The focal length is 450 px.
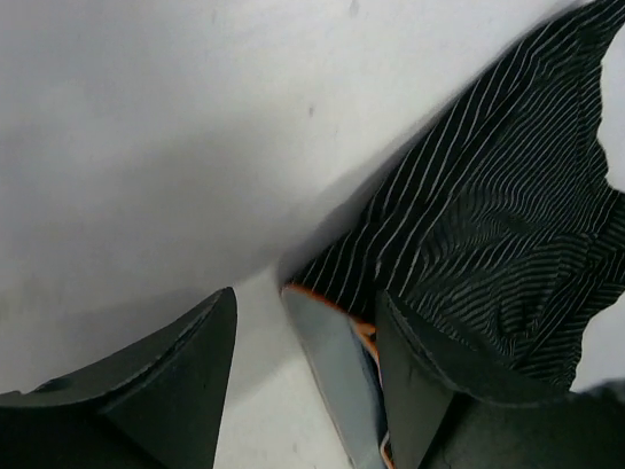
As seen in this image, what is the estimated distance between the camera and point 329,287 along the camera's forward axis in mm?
175

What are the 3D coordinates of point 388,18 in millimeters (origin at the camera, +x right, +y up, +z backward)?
(28, 81, -170)

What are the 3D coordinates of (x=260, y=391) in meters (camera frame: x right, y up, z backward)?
(-0.021, -0.064, -0.184)

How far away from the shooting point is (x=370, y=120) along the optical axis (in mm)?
179

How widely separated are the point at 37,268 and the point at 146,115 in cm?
5.2

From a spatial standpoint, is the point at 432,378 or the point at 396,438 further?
the point at 396,438

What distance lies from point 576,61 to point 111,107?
0.238 meters

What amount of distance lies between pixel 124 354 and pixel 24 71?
0.072 m

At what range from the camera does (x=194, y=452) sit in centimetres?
10.2

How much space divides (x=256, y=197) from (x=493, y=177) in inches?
5.16

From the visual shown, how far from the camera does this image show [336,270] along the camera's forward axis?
6.96 inches

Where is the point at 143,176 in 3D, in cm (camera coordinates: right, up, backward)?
(-4.9, 1.7, -13.3)

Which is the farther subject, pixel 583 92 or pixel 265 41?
pixel 583 92

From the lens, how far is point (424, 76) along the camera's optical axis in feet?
0.622

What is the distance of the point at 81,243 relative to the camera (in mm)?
128

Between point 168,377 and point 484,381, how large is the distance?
5.7cm

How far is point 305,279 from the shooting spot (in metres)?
0.175

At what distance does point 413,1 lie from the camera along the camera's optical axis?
0.174 m

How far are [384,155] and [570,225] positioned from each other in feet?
0.588

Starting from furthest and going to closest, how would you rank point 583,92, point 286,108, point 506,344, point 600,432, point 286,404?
1. point 506,344
2. point 583,92
3. point 286,404
4. point 286,108
5. point 600,432

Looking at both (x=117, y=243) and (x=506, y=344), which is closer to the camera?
(x=117, y=243)

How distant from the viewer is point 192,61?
0.132 meters

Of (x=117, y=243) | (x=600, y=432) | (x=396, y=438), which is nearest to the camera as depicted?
(x=600, y=432)
